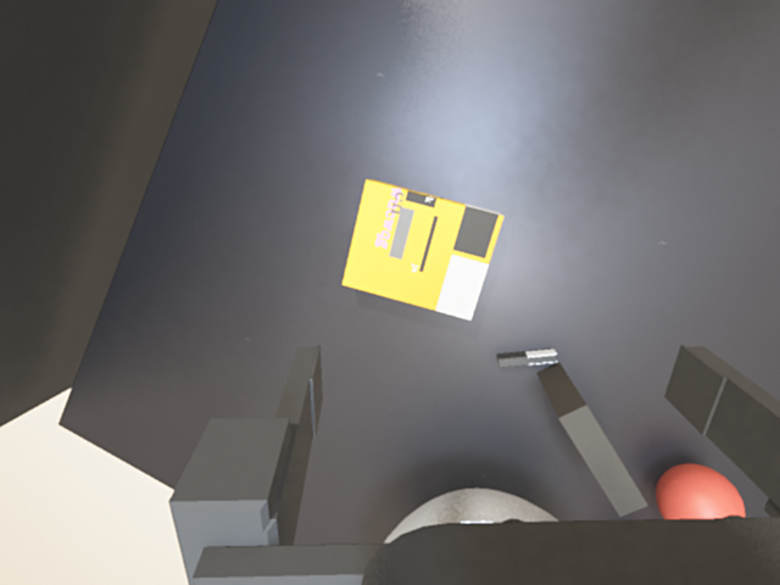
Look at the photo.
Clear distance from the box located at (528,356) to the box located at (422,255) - 5.4 cm
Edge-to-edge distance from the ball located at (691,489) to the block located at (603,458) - 4.4 cm
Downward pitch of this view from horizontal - 74 deg
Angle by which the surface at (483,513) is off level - 82 deg
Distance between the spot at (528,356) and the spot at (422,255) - 14.1 cm
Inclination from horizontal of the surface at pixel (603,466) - 0 deg
